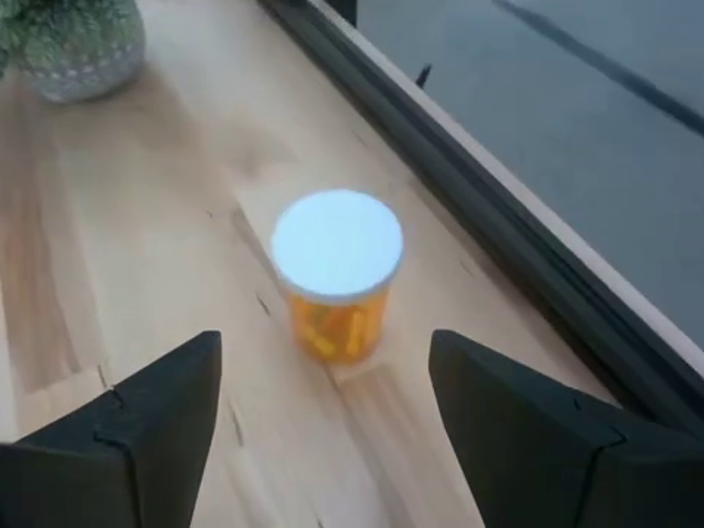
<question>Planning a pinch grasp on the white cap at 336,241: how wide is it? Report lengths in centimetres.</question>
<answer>~4.4 cm</answer>
